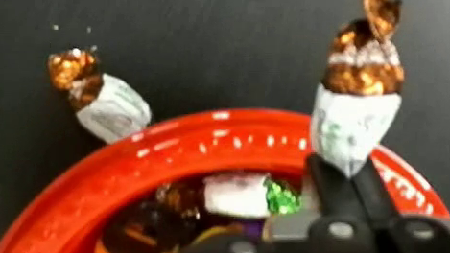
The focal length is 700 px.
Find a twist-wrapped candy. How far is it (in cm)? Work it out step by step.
Location: (111, 108)
Edge pixels: (76, 115), (112, 76)
Span in the image = sqrt((112 - 76)^2 + (115 - 76)^2) = 53 px
Actual span: about 1.8 cm
Distance = focal length * actual span / span in the image = 700 * 1.8 / 53 = 23.8 cm
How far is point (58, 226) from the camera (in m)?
0.210
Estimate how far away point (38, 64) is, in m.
0.250
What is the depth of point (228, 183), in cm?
22.9
